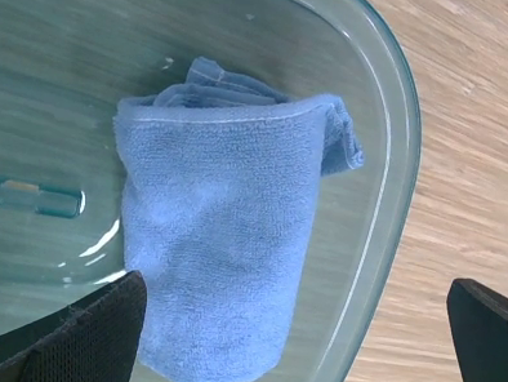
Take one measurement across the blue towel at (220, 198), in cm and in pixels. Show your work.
Actual size ≈ 14.4 cm
Edge pixels: (169, 378), (255, 80)
Size in the image = √((255 - 169)² + (378 - 80)²) = 310 px
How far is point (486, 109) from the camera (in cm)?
32.6
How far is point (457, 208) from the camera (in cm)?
34.5
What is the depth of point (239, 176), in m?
0.204
